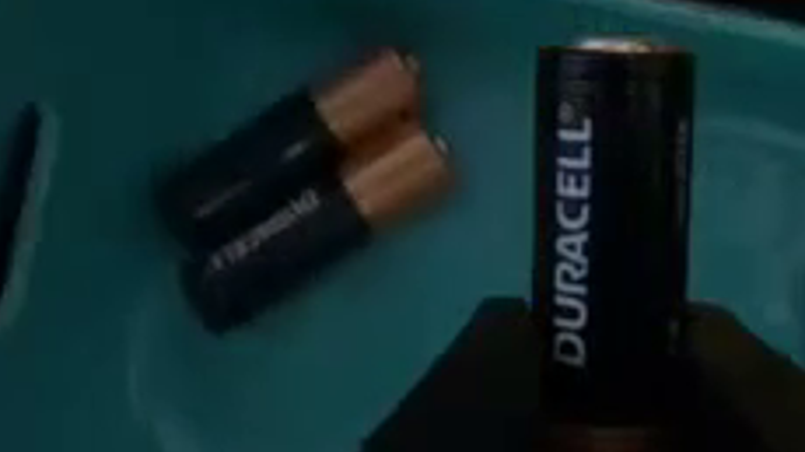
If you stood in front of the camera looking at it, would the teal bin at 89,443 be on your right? Yes.
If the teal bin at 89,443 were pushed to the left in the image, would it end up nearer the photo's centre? No.
